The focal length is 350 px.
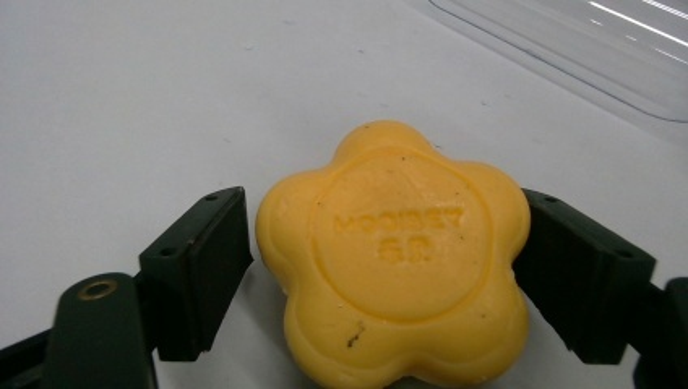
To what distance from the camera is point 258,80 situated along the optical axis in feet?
0.455

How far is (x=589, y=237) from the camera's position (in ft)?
0.216

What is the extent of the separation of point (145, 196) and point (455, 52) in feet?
0.423

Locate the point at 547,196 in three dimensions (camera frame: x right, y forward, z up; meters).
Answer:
(0.048, 0.082, -0.001)

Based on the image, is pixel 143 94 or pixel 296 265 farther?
pixel 143 94

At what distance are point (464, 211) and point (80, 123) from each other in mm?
141

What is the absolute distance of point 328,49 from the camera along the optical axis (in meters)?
0.145

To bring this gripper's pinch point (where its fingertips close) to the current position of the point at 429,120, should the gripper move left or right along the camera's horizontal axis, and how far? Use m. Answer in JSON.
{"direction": "right", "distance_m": 0.022}

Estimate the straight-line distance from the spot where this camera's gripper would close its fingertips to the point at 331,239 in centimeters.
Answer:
4.0

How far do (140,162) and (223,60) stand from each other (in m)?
0.053

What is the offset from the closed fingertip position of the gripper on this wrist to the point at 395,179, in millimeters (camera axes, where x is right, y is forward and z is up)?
(2, -35, 10)

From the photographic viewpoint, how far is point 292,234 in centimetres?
7.6

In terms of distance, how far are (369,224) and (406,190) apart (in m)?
0.011

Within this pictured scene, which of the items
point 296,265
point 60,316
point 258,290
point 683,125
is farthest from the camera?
point 683,125

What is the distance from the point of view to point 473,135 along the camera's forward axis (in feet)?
0.410

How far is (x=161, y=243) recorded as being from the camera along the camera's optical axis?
6.5 cm

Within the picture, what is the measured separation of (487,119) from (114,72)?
14.8 centimetres

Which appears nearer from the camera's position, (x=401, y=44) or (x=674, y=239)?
(x=674, y=239)

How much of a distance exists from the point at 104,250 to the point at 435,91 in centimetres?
12.6

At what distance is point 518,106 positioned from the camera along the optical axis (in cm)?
13.0

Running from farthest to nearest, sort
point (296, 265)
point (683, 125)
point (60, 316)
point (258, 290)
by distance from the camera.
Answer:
1. point (683, 125)
2. point (258, 290)
3. point (296, 265)
4. point (60, 316)

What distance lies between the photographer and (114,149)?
0.126 meters

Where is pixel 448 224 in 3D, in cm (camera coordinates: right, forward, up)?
(2.1, 7.0, -0.6)

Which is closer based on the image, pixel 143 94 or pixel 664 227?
pixel 664 227

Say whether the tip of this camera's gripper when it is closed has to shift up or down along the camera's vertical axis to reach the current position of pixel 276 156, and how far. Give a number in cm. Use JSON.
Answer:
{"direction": "up", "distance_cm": 2.0}

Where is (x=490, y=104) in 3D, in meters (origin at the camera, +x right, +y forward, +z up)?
(0.055, 0.131, 0.033)

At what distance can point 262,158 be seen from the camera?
0.123 m
